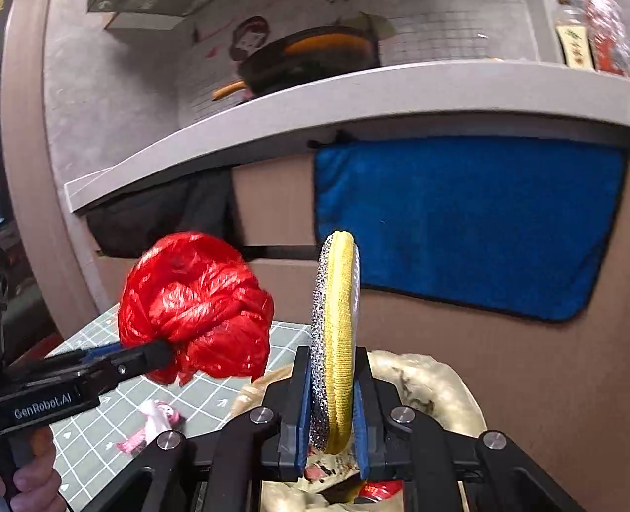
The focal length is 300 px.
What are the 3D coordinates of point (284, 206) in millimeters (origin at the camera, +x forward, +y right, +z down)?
(423, -43, -70)

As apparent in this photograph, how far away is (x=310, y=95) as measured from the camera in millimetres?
316

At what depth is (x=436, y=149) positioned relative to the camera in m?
0.30

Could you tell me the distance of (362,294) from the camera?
0.42 metres

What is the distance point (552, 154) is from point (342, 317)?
302 millimetres

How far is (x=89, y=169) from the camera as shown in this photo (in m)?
0.85

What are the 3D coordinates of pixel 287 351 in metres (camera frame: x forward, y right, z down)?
(0.429, -0.041, 0.138)

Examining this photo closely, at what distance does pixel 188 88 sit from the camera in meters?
1.11

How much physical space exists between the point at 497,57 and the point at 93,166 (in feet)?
4.41

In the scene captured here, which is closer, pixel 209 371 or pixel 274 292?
pixel 209 371

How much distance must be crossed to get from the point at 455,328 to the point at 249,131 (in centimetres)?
37.8

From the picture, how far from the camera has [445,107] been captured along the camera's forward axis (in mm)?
255

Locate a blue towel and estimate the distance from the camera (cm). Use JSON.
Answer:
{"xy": [471, 225], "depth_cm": 30.6}

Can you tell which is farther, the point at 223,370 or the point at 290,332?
the point at 290,332

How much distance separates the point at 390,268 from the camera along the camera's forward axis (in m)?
0.38

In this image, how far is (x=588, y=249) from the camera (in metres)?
0.24

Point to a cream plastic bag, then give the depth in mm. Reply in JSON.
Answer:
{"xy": [432, 383], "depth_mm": 292}

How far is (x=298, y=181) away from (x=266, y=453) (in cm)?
36.6

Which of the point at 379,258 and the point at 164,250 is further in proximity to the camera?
the point at 379,258
